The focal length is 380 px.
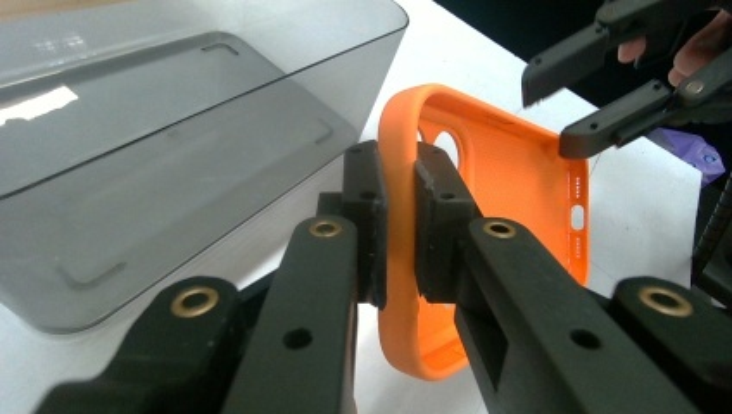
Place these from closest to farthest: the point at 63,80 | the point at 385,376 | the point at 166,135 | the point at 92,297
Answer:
the point at 166,135
the point at 92,297
the point at 385,376
the point at 63,80

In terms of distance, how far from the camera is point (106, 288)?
155 mm

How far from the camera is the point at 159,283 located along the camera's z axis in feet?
0.61

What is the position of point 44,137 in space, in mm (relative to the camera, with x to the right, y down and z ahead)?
(-185, -40, 214)

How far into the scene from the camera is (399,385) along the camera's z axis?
7.58 inches

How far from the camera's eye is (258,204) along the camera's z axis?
0.22 meters

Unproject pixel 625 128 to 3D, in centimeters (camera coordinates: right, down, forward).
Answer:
(11.4, -3.5, 16.3)

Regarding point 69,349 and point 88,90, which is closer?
point 69,349

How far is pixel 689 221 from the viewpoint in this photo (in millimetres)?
366

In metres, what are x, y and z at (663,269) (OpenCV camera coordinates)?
(0.249, 0.052, 0.311)

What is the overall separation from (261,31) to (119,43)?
10.5 centimetres

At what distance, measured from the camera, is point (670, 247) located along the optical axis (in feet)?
1.09

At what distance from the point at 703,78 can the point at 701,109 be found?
0.01 meters

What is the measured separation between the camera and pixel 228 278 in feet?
0.65

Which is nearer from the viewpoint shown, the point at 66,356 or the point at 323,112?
the point at 66,356

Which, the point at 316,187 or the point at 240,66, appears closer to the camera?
the point at 316,187

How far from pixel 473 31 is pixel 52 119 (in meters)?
0.47

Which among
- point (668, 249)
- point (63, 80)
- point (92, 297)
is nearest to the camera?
point (92, 297)

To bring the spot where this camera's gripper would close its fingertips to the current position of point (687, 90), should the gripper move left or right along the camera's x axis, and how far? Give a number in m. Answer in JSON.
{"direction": "right", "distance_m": 0.125}

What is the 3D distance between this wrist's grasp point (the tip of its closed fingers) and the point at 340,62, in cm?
10.0

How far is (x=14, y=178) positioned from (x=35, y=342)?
0.09m

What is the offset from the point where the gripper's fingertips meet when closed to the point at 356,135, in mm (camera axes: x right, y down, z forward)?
(-12, -48, 169)

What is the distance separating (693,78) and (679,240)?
0.26 metres

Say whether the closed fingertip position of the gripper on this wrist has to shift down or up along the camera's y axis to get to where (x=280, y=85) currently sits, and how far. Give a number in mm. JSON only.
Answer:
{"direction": "up", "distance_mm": 46}

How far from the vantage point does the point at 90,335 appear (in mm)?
164

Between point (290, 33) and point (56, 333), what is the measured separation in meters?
0.24

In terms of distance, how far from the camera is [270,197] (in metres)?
0.23
